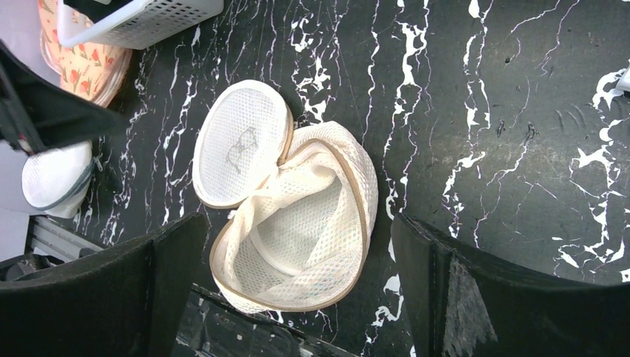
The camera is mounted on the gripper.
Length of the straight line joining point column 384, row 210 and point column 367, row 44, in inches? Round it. My estimate is 7 in.
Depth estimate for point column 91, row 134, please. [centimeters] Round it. Roughly 32 cm.
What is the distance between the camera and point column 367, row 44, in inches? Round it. I'd say 13 in.
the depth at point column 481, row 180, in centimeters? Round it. The camera is 27 cm from point column 481, row 180.
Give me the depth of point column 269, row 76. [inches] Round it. Roughly 15 in from the viewpoint.
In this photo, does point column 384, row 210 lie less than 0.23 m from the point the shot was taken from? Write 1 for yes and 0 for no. 0
